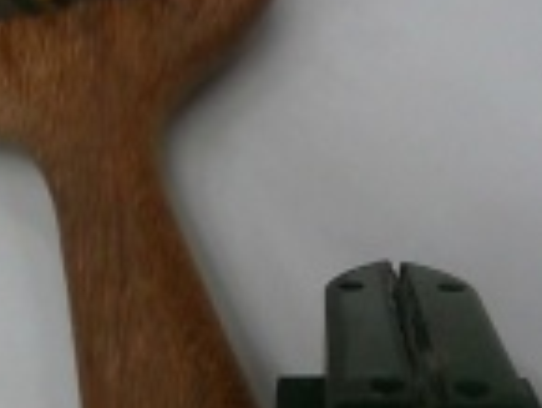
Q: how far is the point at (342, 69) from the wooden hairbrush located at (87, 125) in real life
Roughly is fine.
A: 5 centimeters.
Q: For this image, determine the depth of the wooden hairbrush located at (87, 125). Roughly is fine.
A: 13 centimeters.
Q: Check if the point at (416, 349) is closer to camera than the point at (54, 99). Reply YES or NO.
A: YES.
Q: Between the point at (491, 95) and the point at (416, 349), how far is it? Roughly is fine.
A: 8 centimeters.
